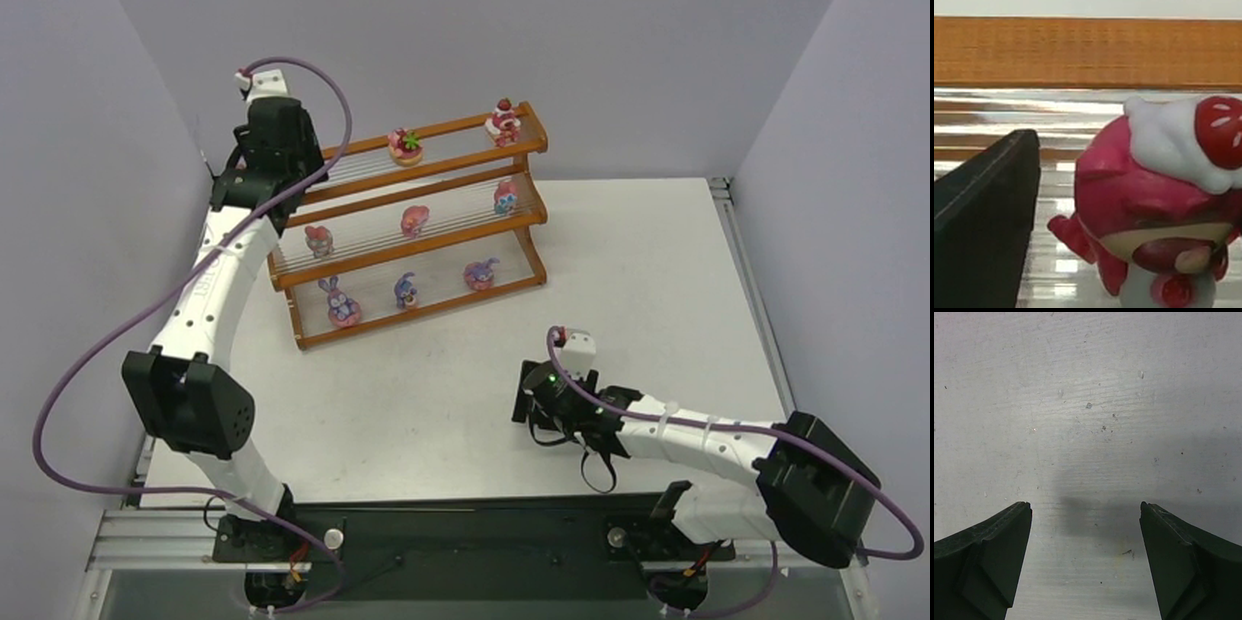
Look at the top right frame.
From where the picture was taken, the spot at 1099,221 is about 0.12 m away.
The depth of the red toy @ 1159,195 is 0.11 m.
The depth of the spot at 1189,231 is 0.12 m.
The scene depth at the shelf @ 1204,52 is 0.16 m.
Of the spot at 1120,161 and the spot at 1069,296, nearest the camera position is the spot at 1120,161.
